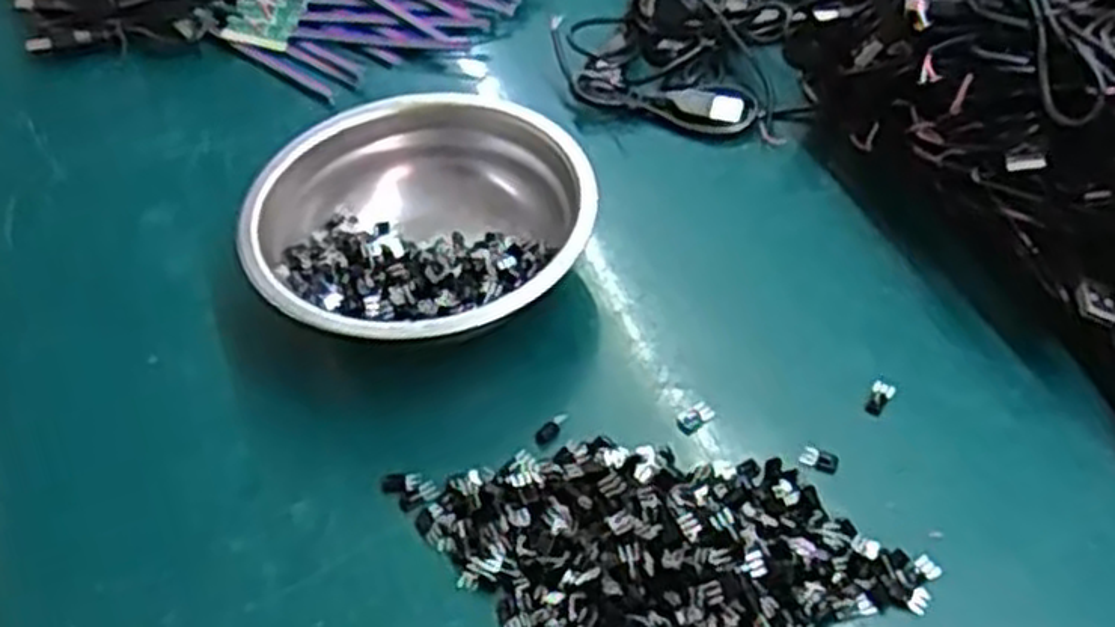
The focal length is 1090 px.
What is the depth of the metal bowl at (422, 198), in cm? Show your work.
Edges: (238, 216), (597, 216)
True span ≈ 13.5 cm
Apparent span = 597 − 238 = 359 px
Distance from the camera = focal length × true span ÷ apparent span = 1090 × 13.5 ÷ 359 = 41.0 cm
